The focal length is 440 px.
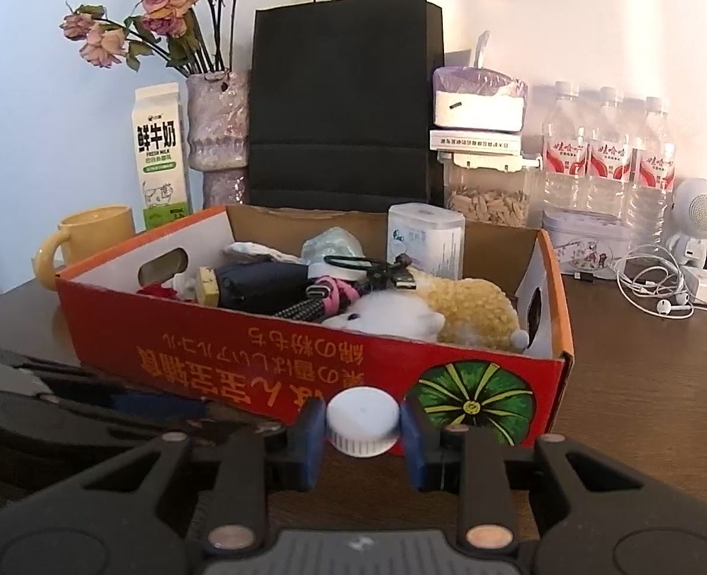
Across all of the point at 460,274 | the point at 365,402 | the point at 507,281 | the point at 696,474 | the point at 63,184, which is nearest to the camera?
the point at 365,402

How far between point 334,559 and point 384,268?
22.7cm

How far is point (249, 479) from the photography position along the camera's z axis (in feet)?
0.23

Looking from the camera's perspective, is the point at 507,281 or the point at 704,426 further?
the point at 507,281

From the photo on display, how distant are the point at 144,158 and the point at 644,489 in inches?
26.78

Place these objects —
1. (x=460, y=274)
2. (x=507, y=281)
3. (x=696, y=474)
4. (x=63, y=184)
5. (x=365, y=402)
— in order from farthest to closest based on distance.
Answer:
(x=63, y=184), (x=507, y=281), (x=460, y=274), (x=696, y=474), (x=365, y=402)

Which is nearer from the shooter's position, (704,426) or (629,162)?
(704,426)

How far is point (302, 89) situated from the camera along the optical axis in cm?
53.7

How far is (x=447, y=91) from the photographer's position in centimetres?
44.5

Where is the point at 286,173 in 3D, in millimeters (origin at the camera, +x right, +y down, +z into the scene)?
(-92, -156, 586)

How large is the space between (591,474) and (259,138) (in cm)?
59.8

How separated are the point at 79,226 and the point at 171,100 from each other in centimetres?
26.5

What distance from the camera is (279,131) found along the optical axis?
0.57 metres

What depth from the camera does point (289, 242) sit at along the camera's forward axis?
0.45m

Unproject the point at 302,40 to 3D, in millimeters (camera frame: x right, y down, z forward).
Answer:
(-69, -329, 516)

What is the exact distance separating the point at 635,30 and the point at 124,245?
0.67m

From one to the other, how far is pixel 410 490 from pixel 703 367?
0.896 feet

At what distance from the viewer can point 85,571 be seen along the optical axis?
4.1 cm

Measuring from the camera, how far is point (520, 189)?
18.77 inches

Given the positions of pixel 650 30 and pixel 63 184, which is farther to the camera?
pixel 63 184

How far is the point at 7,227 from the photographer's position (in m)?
1.16

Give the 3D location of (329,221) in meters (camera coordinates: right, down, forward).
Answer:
(-0.024, -0.065, 0.429)

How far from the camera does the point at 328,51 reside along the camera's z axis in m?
0.51
